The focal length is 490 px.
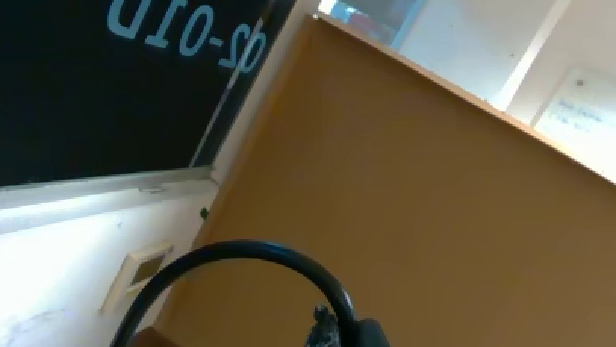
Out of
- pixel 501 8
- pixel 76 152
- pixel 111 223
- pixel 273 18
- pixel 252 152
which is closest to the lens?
pixel 76 152

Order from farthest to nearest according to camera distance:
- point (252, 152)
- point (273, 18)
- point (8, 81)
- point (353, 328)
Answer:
point (252, 152)
point (273, 18)
point (8, 81)
point (353, 328)

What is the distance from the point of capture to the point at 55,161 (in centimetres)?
69.8

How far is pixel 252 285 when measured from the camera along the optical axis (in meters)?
1.077

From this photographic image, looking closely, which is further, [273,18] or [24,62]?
[273,18]

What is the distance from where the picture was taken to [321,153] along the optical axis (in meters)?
1.002

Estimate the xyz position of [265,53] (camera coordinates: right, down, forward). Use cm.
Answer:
(-8.5, -24.7, 103.1)

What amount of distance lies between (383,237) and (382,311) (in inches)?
5.95

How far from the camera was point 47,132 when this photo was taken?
0.662 meters

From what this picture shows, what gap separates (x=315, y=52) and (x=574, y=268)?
641mm

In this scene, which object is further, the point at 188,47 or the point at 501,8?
the point at 501,8

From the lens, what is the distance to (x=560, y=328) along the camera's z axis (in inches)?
33.95

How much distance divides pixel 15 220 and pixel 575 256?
86.8 cm

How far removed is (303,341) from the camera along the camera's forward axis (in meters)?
1.050

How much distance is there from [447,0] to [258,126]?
1.383 metres

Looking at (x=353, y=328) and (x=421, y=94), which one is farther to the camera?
(x=421, y=94)

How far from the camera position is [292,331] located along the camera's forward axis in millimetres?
1053

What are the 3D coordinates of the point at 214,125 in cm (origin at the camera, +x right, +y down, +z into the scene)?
(-18.5, -9.7, 101.3)

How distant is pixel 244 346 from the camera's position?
109.8 centimetres

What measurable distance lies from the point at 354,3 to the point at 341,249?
1207 millimetres

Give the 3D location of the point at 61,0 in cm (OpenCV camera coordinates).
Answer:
(-27.2, -19.2, 57.2)

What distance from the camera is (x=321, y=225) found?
101.2 cm

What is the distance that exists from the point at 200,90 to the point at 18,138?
1.109ft
